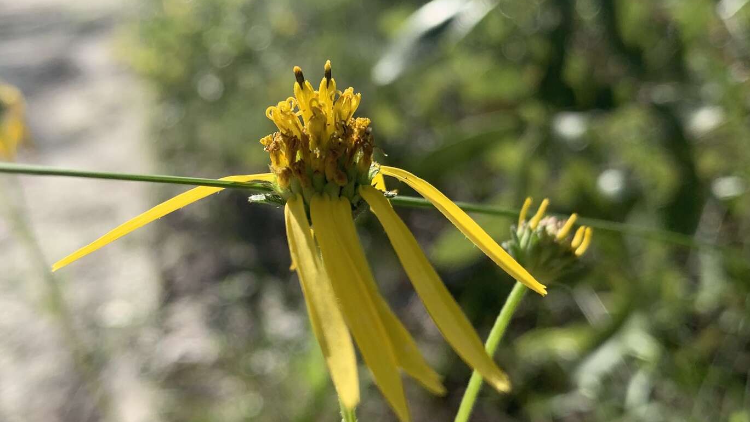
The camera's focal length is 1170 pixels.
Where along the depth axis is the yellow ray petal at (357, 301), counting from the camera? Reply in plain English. Roughly 11.4 cm.
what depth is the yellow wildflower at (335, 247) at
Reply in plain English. It's 12.2 cm away.
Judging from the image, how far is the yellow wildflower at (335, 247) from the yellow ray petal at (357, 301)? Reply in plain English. Around 0.9 cm, point to point.
